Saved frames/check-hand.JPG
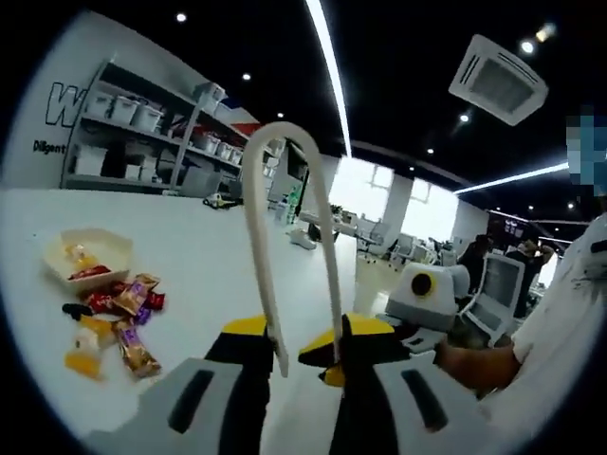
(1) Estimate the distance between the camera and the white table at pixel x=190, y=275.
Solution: 32 cm
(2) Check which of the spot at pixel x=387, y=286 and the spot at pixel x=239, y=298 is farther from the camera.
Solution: the spot at pixel x=387, y=286
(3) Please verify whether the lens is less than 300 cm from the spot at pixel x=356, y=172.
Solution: no
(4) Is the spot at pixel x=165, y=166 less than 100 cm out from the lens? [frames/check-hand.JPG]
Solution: no
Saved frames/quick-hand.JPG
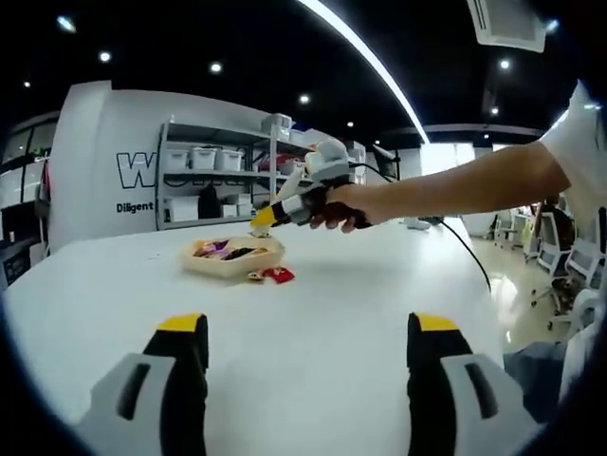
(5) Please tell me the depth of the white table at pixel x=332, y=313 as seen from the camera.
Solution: 19 cm
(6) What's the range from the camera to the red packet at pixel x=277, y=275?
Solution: 28 cm
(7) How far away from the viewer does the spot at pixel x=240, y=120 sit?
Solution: 275 cm
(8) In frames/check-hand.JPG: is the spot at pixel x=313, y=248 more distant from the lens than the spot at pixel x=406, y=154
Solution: no
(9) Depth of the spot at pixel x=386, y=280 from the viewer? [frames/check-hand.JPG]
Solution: 346 cm
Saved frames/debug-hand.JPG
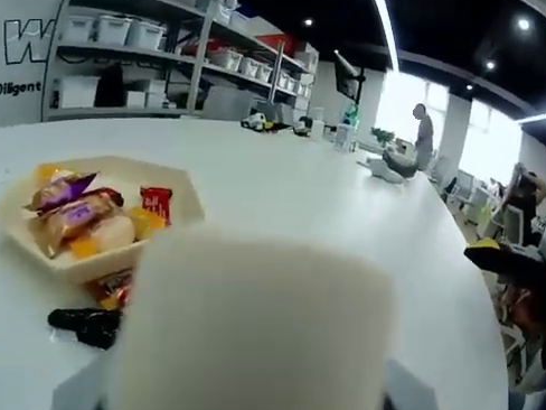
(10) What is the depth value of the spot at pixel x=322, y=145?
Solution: 119 cm
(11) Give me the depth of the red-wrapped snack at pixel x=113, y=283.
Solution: 11 cm
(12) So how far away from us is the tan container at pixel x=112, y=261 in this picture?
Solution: 11 cm
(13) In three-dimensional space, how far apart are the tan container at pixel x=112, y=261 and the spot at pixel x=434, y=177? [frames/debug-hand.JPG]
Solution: 576 cm
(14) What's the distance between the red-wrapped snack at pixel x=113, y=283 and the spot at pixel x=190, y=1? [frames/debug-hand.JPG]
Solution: 339 cm
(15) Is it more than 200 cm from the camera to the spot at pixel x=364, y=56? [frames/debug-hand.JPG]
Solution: yes
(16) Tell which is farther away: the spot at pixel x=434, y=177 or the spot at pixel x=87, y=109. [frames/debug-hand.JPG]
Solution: the spot at pixel x=434, y=177
